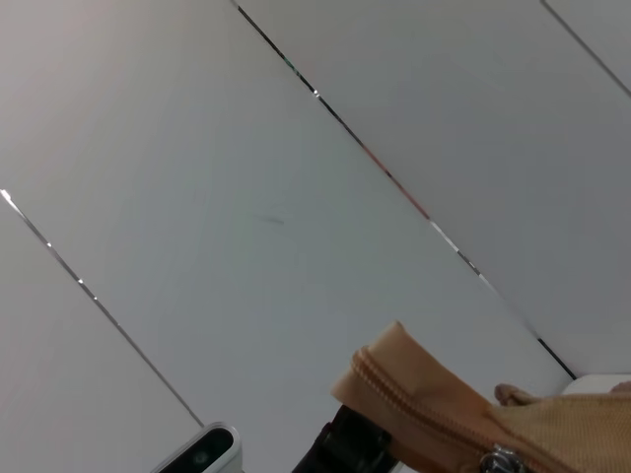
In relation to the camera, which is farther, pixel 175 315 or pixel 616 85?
pixel 175 315

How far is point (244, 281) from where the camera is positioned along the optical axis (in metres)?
0.768

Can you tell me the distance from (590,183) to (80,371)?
633mm

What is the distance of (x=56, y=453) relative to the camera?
27.81 inches

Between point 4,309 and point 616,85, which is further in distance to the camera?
point 4,309

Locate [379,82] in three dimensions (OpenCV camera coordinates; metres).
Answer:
(0.071, -0.195, 0.749)

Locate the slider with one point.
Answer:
(498, 461)

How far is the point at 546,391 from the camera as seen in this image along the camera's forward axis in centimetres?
80.4

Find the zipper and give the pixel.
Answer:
[433, 408]

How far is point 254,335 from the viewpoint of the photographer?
0.761 metres

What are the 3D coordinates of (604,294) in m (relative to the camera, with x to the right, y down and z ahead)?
(0.343, 0.068, 0.731)

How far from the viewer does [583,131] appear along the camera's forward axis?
0.654 metres

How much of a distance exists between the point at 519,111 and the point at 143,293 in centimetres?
49.8

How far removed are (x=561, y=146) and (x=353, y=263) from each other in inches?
11.39

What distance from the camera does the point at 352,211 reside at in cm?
79.9

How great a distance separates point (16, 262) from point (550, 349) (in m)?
0.692

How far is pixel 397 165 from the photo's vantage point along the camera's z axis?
2.593ft

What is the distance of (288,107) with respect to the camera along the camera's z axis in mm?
803

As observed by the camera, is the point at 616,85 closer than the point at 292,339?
Yes
